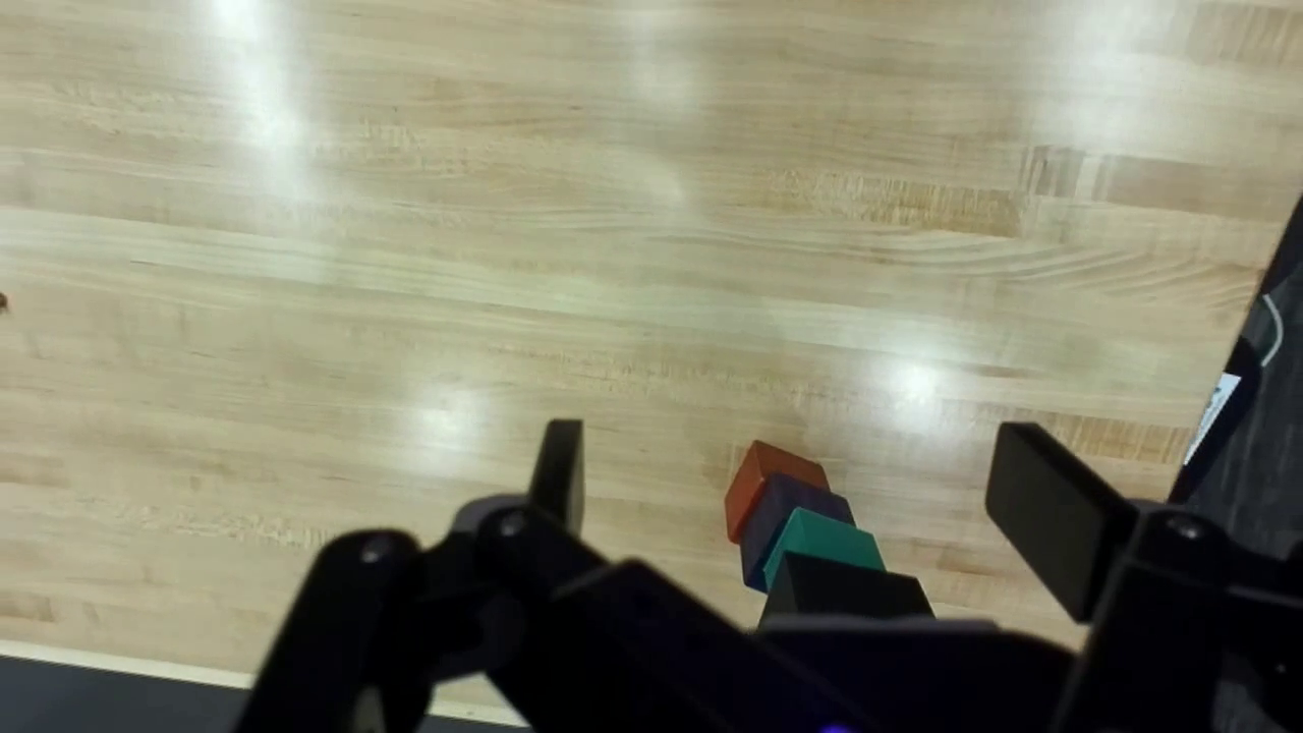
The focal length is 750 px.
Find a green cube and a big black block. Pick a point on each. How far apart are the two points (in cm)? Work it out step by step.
Green cube: at (816, 536), depth ≈ 38.1 cm
Big black block: at (820, 586), depth ≈ 34.0 cm
Offset in the image plane ≈ 1.6 cm
Depth offset = 38.1 - 34.0 = 4.1 cm
Distance = √(offset in the image plane² + depth offset²) = √(1.6² + 4.1²) = 4.4 cm
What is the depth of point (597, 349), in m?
0.480
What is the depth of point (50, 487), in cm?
55.7
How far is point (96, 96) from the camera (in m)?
0.443
